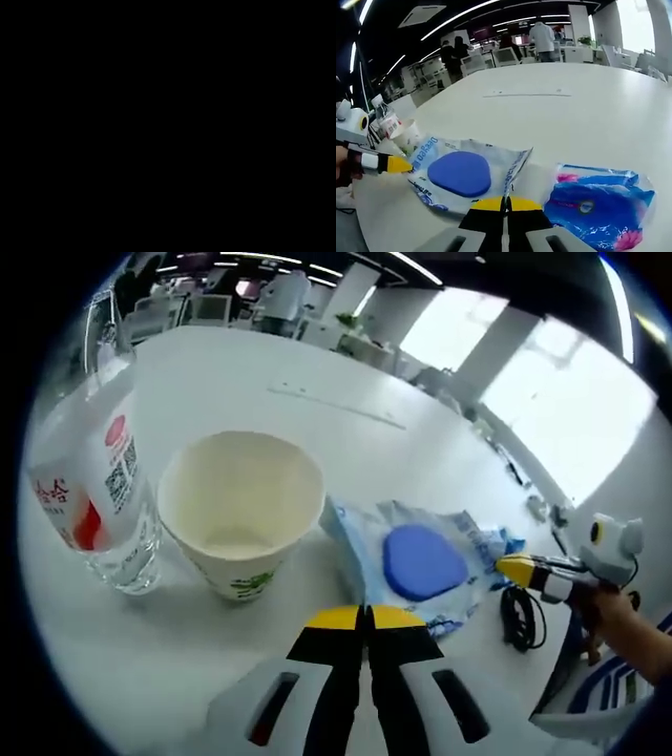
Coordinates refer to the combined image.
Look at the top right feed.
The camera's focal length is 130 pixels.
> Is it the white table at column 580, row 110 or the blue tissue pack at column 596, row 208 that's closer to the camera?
the blue tissue pack
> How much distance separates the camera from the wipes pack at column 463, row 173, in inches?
7.2 inches
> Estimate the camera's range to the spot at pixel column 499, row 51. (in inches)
91.9 inches
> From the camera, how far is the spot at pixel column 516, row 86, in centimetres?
50.0 centimetres
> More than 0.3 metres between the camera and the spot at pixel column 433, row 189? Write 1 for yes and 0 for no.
0
